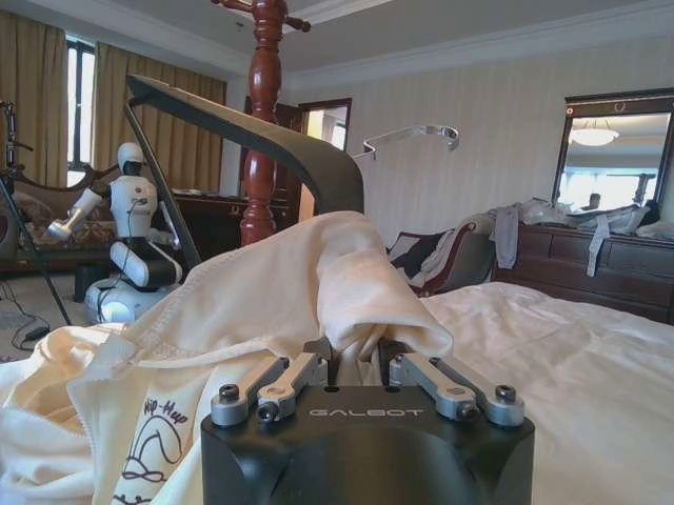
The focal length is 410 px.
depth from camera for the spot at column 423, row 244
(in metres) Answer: 3.591 metres
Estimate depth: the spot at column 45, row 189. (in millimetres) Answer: 3836 millimetres
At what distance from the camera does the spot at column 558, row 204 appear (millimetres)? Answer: 3126 millimetres
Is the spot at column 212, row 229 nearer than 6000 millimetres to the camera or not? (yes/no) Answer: yes
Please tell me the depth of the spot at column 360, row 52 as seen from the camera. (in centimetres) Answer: 436.0 centimetres
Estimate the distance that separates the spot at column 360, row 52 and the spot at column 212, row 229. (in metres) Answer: 2.521 metres
